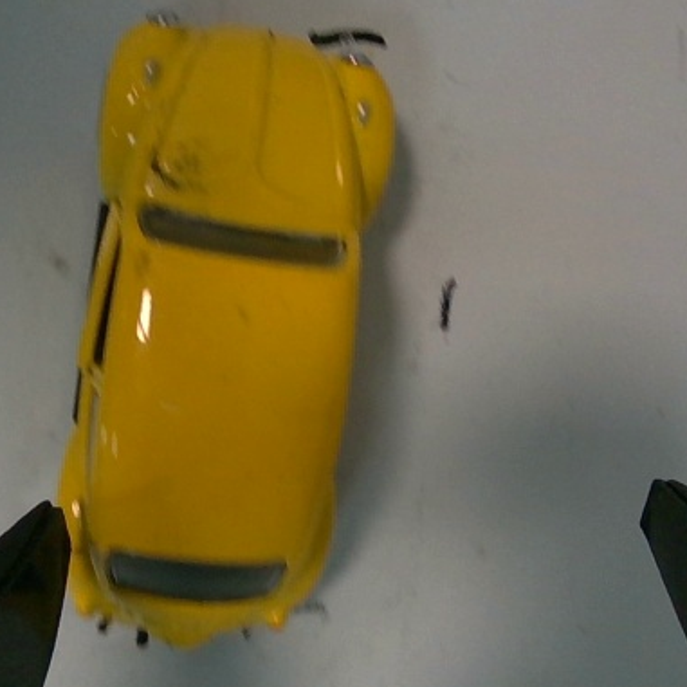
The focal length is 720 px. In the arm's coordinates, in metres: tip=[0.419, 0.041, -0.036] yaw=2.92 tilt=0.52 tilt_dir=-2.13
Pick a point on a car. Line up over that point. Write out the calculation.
Car: pixel (249, 139)
Spot straight below the gripper: (315, 500)
Gap right in the image ≈ -0.011 m
Gap up in the image ≈ 0.052 m
Image right, in the arm's axes = (cos(yaw), sin(yaw)) = (cos(2.92), sin(2.92)) = (-0.976, 0.220)
Image up, in the arm's axes = (-sin(yaw), cos(yaw)) = (-0.220, -0.976)
Move = gap right * image right + gap up * image up = -0.011 * (-0.976, 0.220) + 0.052 * (-0.220, -0.976) = (-0.001, -0.053) m
Goal = tip + move = (0.419, 0.041) + (-0.001, -0.053) = (0.418, -0.012) m
Length of the move = sqrt((-0.001)^2 + (-0.053)^2) = 0.053 m
Lined up before the move (within 0.02 m)? 0.053 >= 0.02, so no
